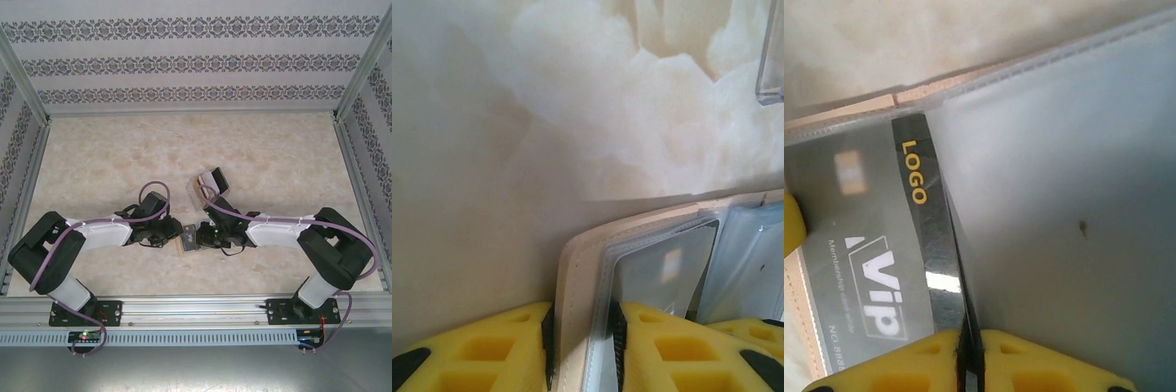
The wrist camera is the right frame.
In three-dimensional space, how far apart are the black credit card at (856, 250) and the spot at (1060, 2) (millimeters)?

81 millimeters.

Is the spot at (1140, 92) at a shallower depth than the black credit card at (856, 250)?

Yes.

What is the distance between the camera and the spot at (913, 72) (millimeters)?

92 millimeters.

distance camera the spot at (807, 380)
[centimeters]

14.6 centimeters.

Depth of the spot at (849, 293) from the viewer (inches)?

4.4 inches.

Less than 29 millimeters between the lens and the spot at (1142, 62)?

No.

